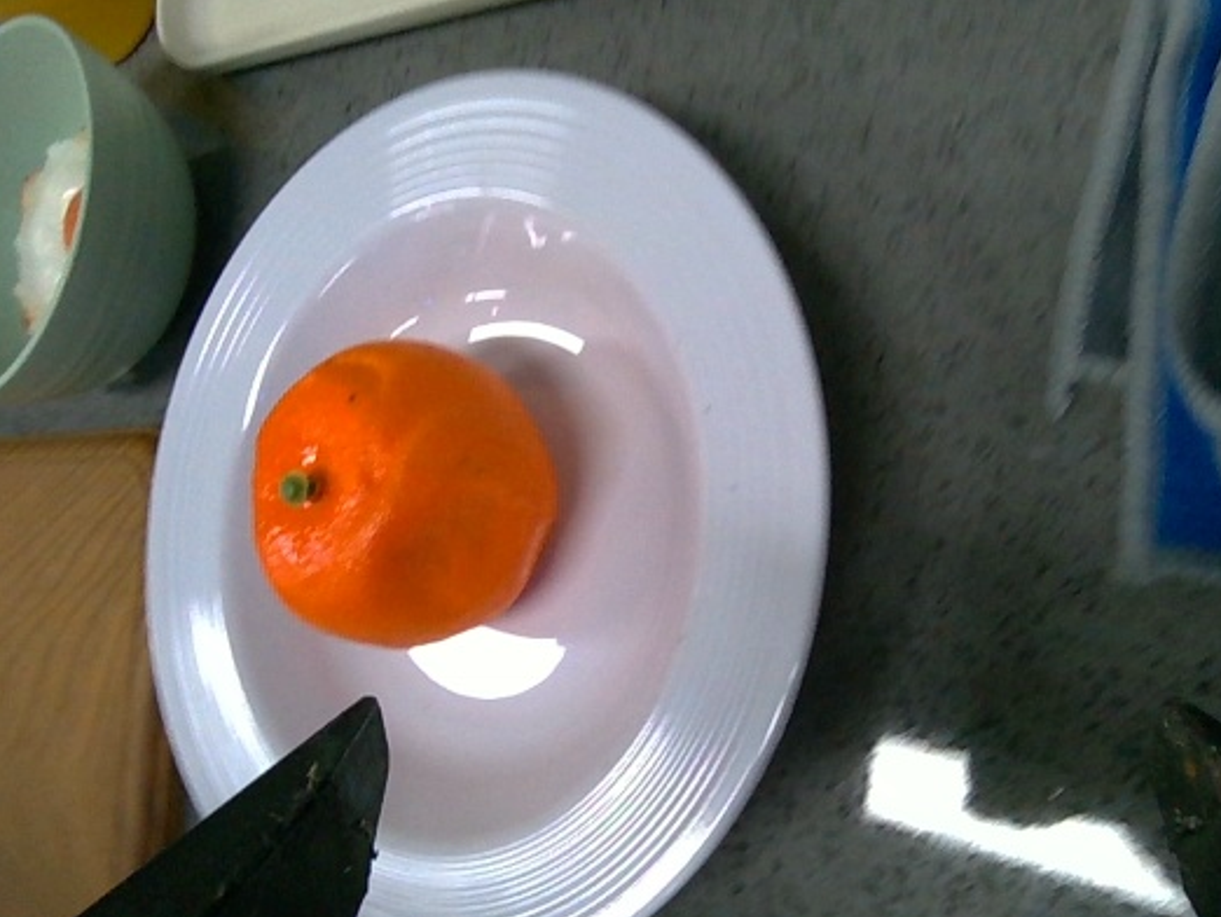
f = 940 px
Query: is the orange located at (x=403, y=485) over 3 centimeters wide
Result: yes
